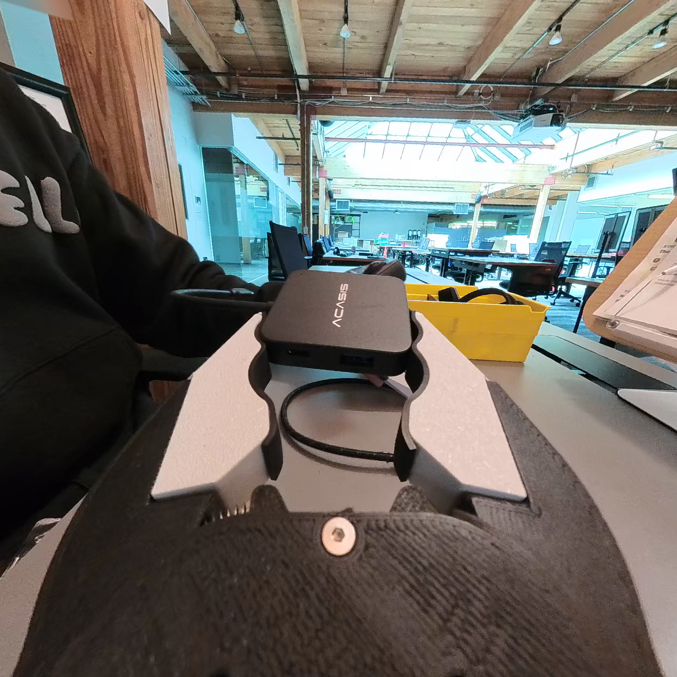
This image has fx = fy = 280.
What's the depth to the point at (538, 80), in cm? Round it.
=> 430 cm
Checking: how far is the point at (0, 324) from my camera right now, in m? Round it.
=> 0.24 m
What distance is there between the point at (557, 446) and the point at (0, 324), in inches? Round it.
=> 21 in
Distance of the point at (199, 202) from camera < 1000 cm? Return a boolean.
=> True
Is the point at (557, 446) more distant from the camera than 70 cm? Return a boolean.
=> False
